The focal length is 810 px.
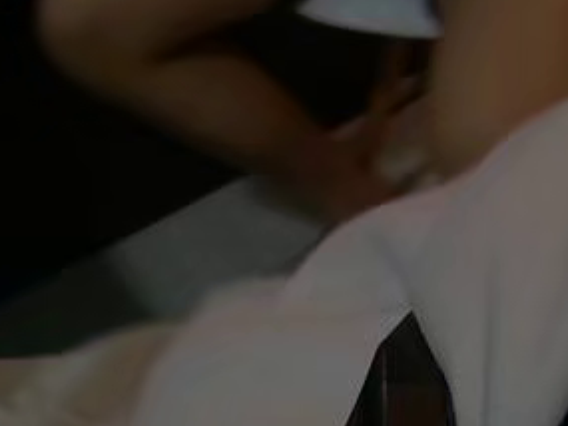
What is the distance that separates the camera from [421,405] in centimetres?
7.7

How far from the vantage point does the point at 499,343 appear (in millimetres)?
75

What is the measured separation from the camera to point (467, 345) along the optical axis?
0.08 metres

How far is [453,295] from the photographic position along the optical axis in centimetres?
8.5

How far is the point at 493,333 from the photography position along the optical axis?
0.08 m

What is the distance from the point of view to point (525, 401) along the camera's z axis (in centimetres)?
7.1

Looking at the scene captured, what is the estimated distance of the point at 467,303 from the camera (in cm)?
8.2

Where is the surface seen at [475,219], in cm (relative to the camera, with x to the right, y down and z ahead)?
(2.2, 0.1, 9.0)

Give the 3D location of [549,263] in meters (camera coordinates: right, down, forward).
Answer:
(0.026, 0.005, 0.078)

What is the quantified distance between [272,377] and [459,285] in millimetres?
50

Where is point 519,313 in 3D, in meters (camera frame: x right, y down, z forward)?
(0.023, 0.010, 0.076)

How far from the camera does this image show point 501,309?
7.7 centimetres

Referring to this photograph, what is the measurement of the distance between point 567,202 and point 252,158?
2.790 feet

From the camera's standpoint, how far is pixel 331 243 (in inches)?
5.99
